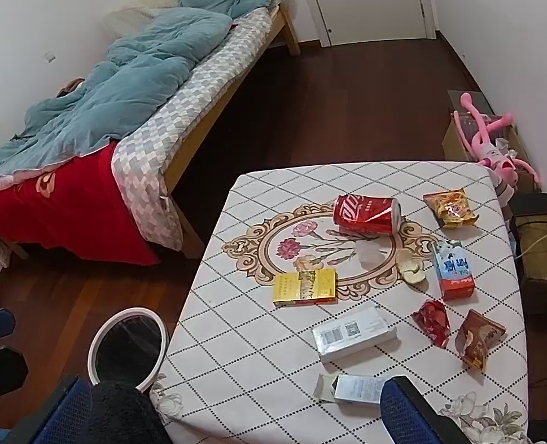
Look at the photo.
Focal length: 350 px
camera range gap the point at [526, 322] over the point at [243, 427] - 0.351 meters.
front-most of the point at [302, 70], the point at [362, 373] - The point at [362, 373].
the point at [145, 123] z distance from camera - 1.153 meters.
est. distance the point at [421, 266] to the point at [145, 123] - 1.024 meters.
depth of the point at [421, 266] - 0.513 meters.
distance between the point at [526, 322] and the point at [243, 427] - 0.840 meters.
estimated depth of the point at [430, 222] - 0.566 meters.
real distance the point at [362, 373] to the point at [302, 70] - 2.262 meters.
